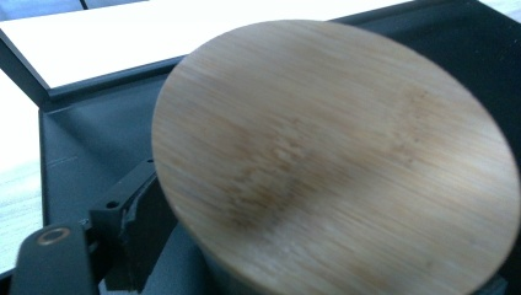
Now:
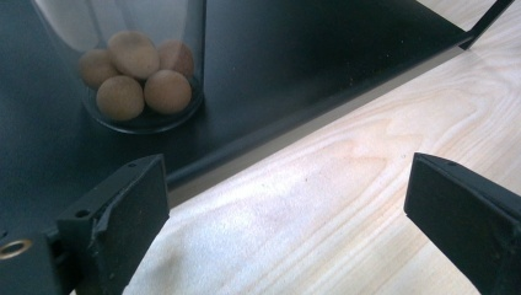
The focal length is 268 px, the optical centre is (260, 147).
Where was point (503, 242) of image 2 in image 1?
on the gripper
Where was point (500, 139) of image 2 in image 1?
out of view
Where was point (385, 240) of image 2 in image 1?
out of view
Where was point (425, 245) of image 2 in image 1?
out of view
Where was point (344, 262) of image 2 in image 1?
out of view
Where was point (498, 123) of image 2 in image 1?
out of view
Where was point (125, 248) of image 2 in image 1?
on the gripper
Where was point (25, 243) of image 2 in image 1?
on the gripper
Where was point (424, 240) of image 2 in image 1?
out of view
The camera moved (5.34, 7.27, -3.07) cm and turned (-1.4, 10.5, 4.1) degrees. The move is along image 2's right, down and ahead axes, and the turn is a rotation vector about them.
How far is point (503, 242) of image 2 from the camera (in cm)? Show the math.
In image 1: it moves with the camera, so can't triangulate
Depth ≈ 6.0 cm
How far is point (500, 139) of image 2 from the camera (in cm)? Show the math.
In image 1: out of view, so can't triangulate
Depth ≈ 19.8 cm
